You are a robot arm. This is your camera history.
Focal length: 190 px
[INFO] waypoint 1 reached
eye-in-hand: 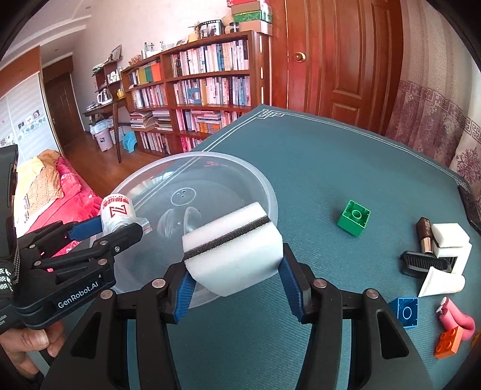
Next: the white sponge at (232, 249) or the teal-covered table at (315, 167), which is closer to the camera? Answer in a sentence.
Looking at the white sponge at (232, 249) and the teal-covered table at (315, 167), the camera sits closer to the white sponge.
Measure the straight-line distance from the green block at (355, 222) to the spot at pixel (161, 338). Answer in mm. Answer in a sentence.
The direct distance between the green block at (355, 222) and the spot at pixel (161, 338) works out to 201 millimetres.
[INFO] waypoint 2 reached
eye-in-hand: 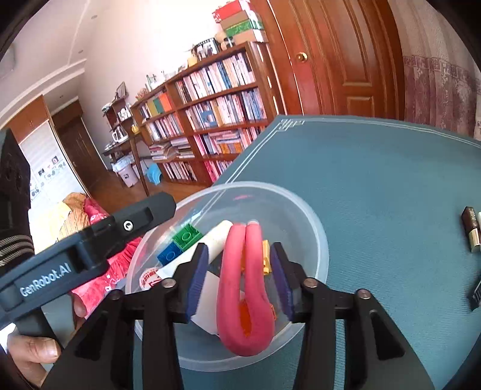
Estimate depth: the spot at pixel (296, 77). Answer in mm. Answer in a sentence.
The distance from the camera to the spot at pixel (296, 77) is 908 millimetres.
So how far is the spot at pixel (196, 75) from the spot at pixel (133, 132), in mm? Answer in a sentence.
The spot at pixel (133, 132) lies at a distance from the spot at pixel (196, 75) of about 1461 millimetres.
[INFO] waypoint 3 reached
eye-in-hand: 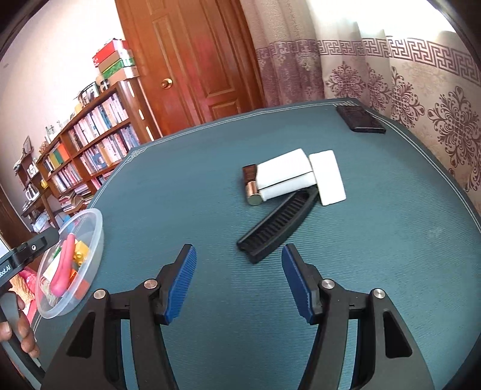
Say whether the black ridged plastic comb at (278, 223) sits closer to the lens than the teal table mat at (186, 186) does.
yes
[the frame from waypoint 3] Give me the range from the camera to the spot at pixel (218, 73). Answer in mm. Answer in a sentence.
Seen from the camera, the spot at pixel (218, 73) lies at a depth of 932 millimetres.
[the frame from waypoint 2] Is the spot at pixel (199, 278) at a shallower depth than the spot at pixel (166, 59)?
yes
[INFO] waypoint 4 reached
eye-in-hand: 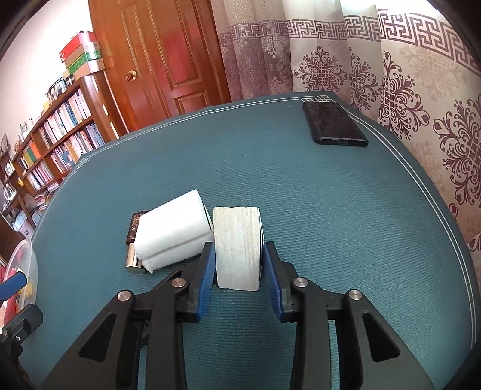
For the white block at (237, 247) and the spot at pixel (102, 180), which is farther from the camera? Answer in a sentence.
Checking the white block at (237, 247) against the spot at pixel (102, 180), the farther from the camera turns out to be the spot at pixel (102, 180).
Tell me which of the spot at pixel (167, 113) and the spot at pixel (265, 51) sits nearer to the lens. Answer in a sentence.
Of the spot at pixel (167, 113) and the spot at pixel (265, 51), nearest the camera position is the spot at pixel (265, 51).
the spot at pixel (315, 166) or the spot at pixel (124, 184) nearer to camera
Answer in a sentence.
The nearer to the camera, of the spot at pixel (315, 166) and the spot at pixel (124, 184), is the spot at pixel (315, 166).
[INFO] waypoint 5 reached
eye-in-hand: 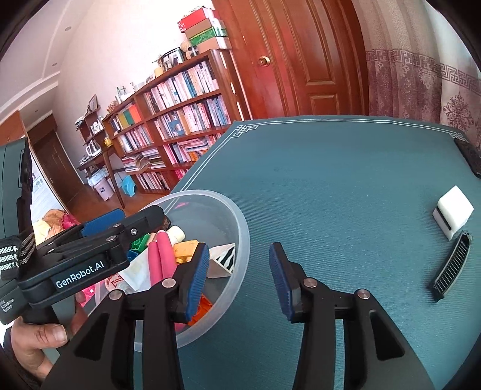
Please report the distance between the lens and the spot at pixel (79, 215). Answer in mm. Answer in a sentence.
The distance between the lens and the spot at pixel (79, 215) is 2471 millimetres.
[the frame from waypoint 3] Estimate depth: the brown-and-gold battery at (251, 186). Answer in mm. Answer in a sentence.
The distance between the lens and the brown-and-gold battery at (251, 186) is 213 millimetres.
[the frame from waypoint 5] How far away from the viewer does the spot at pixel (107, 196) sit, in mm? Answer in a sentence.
The z-distance from the camera to the spot at pixel (107, 196) is 2431 millimetres.
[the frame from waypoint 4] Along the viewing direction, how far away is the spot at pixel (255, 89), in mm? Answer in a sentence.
The camera's distance to the spot at pixel (255, 89) comes out to 451 millimetres.
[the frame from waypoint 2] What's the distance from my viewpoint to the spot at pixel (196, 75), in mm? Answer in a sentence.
From the lens, the spot at pixel (196, 75) is about 1103 millimetres away.
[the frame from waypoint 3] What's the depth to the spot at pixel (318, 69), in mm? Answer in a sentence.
Along the camera's viewing axis, the spot at pixel (318, 69) is 442 millimetres out.
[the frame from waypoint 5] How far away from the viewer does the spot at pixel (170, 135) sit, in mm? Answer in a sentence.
The spot at pixel (170, 135) has a depth from the camera of 1397 millimetres.
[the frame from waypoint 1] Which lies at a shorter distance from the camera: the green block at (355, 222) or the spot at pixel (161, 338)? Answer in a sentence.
When the green block at (355, 222) and the spot at pixel (161, 338) are compared by distance to the camera, the closer is the spot at pixel (161, 338).
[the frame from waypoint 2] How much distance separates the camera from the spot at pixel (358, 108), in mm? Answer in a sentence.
The spot at pixel (358, 108) sits 817 millimetres from the camera.
